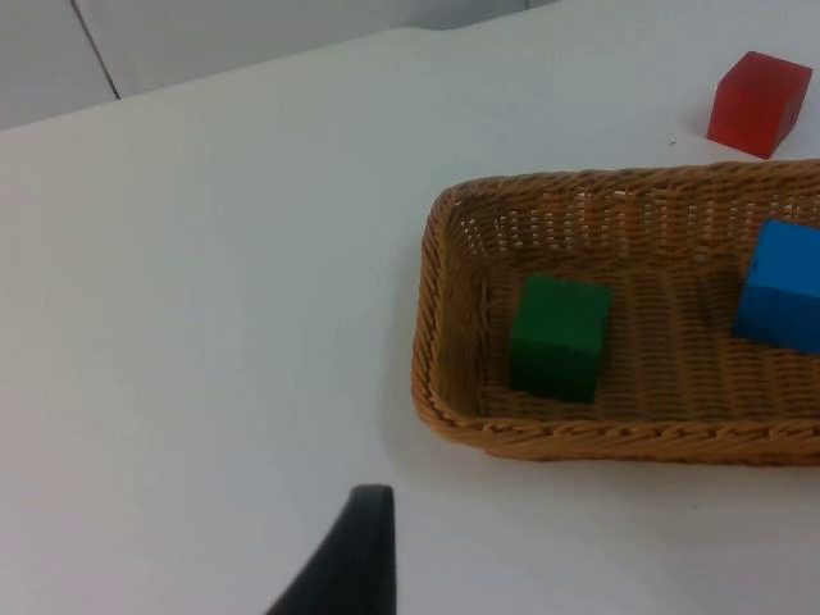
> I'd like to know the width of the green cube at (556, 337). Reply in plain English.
About 0.048m.
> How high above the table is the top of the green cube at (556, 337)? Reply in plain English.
It reaches 0.061m.
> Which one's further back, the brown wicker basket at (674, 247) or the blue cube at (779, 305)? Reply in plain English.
The brown wicker basket is deeper.
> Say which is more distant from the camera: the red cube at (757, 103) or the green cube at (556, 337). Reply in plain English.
Probably the red cube.
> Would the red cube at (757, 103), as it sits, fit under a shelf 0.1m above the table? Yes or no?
Yes.
